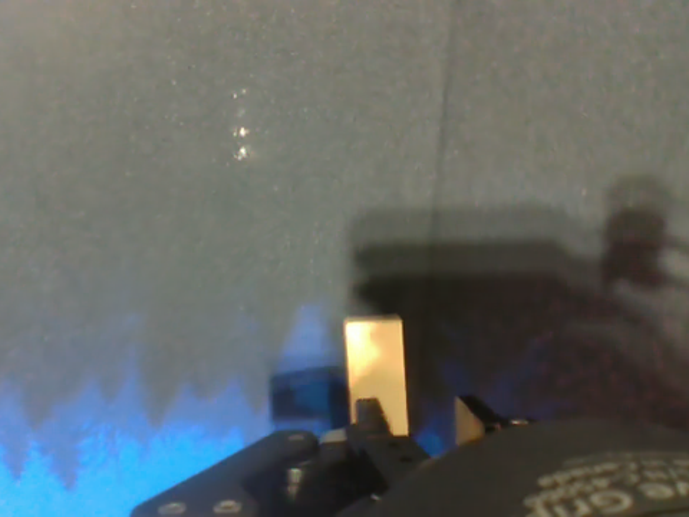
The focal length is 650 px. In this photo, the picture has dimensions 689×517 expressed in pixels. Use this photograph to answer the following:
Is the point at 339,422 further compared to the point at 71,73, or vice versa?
the point at 339,422

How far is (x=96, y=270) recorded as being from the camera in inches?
11.19

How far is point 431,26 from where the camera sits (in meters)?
0.285

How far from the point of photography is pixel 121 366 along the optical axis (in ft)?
0.951

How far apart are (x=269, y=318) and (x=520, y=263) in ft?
0.382

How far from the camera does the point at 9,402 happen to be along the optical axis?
11.32 inches

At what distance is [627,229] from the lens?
0.986 feet

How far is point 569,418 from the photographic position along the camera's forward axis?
12.13 inches

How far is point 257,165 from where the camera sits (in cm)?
28.5

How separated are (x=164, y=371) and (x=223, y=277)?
0.051 m

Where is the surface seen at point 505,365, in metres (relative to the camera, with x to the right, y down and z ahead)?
(0.074, 0.049, 0.303)

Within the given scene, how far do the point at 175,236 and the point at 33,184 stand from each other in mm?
65

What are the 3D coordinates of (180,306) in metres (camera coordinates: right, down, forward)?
(-0.074, 0.022, 0.289)

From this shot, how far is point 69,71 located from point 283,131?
0.311 feet

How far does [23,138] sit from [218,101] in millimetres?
86

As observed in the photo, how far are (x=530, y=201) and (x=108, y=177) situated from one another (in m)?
0.188

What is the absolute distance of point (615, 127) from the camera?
29.6 centimetres

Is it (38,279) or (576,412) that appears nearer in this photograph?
(38,279)

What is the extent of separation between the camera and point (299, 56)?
282 millimetres

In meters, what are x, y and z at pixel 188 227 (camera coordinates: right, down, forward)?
(-0.069, -0.014, 0.285)

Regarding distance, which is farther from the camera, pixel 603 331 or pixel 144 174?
pixel 603 331
